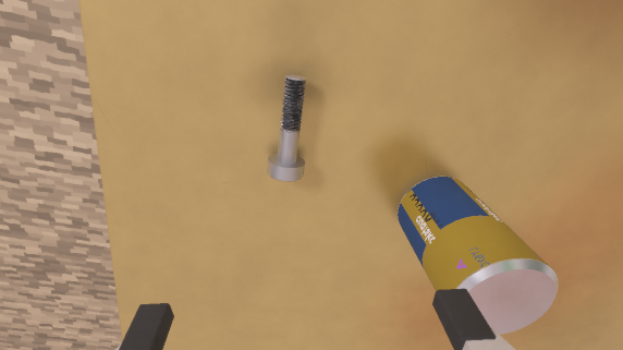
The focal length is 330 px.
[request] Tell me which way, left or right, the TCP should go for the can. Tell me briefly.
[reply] My answer: right.
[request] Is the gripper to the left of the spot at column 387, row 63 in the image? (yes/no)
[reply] yes
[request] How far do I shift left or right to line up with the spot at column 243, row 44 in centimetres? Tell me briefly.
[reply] Roughly 4 cm left.
